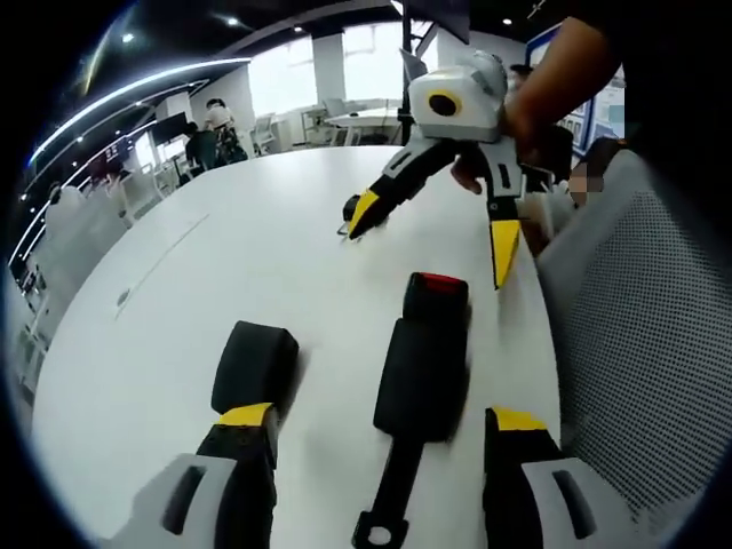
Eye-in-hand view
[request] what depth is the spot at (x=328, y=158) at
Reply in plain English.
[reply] Measured from the camera, the spot at (x=328, y=158) is 57.3 centimeters away.
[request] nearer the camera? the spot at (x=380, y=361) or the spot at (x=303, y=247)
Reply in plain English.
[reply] Looking at the spot at (x=380, y=361) and the spot at (x=303, y=247), the camera sits closer to the spot at (x=380, y=361).
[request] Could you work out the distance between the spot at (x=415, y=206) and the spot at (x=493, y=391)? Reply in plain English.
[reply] The straight-line distance between the spot at (x=415, y=206) and the spot at (x=493, y=391) is 27.2 centimeters.
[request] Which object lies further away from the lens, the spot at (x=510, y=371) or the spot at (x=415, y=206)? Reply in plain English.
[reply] In this photo, of the spot at (x=510, y=371) and the spot at (x=415, y=206), the more distant one is the spot at (x=415, y=206).
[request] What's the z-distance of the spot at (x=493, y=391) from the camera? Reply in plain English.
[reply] From the viewpoint of this photo, the spot at (x=493, y=391) is 14.9 centimeters away.
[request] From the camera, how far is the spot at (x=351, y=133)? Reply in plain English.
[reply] The spot at (x=351, y=133) has a depth from the camera of 186.8 centimeters.
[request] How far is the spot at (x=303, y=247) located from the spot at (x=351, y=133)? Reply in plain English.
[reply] The actual distance between the spot at (x=303, y=247) and the spot at (x=351, y=133) is close to 213.9 centimeters.
